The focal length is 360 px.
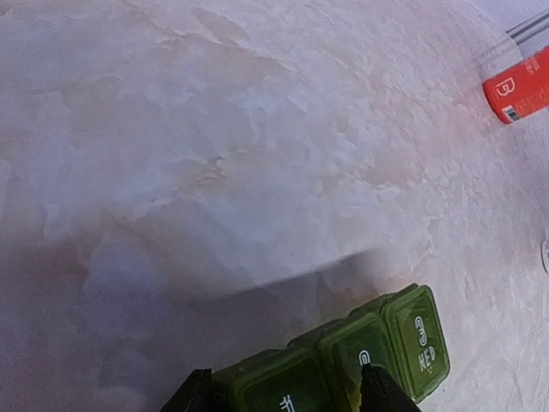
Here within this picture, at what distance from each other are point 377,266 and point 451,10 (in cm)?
36.9

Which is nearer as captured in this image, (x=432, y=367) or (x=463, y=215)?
(x=432, y=367)

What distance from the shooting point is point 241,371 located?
8.3 cm

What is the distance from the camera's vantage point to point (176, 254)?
106mm

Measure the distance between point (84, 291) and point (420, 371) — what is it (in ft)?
0.370

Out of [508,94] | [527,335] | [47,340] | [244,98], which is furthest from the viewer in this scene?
[508,94]

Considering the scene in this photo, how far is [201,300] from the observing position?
0.106 m

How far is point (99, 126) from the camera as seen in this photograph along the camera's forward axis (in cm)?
10.4

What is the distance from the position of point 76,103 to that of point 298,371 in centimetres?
10.6

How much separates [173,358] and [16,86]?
10.0 centimetres

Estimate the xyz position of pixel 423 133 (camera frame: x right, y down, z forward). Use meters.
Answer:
(0.091, -0.045, 0.204)

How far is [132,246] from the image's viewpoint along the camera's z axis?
100 millimetres

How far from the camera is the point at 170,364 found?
9.4cm

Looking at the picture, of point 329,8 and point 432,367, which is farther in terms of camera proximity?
point 329,8

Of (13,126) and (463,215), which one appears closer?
(13,126)

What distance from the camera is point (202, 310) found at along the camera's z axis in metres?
0.105

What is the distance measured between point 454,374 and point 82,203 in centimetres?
18.7

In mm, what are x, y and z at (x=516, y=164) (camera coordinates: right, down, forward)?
(239, -42, 295)

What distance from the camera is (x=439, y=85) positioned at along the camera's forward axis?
9.56 inches

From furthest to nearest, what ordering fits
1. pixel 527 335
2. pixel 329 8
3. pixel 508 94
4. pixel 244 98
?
1. pixel 508 94
2. pixel 527 335
3. pixel 329 8
4. pixel 244 98

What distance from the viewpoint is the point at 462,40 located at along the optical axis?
1.063ft

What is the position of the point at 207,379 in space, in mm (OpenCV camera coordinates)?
(-18, 46, 87)

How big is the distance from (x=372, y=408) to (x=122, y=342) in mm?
70
